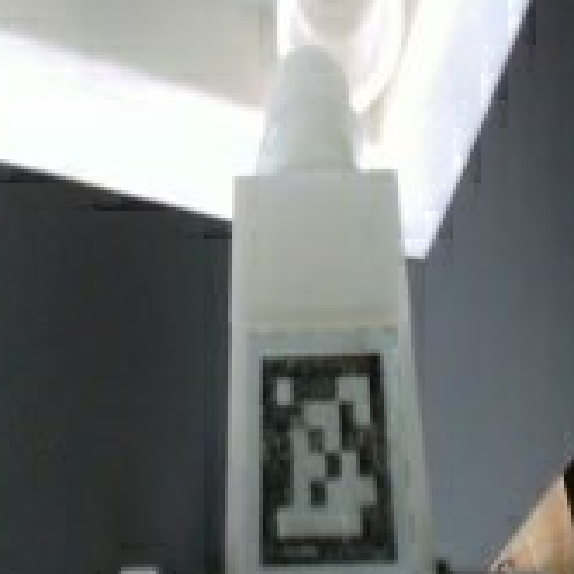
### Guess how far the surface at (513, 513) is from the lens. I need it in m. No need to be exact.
0.33

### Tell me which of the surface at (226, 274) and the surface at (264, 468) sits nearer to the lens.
surface at (264, 468)

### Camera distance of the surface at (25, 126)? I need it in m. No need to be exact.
0.15

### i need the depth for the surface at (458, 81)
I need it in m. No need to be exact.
0.15

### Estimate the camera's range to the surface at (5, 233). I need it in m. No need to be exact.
0.21

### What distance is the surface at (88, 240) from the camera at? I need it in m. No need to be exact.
0.21

